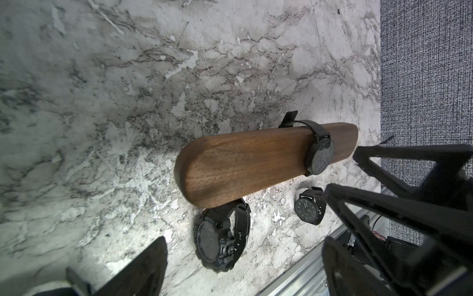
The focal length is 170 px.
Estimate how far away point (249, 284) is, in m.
0.242
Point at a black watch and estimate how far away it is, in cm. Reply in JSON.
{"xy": [220, 248], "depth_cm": 16.0}
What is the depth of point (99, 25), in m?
0.137
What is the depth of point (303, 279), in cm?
31.4
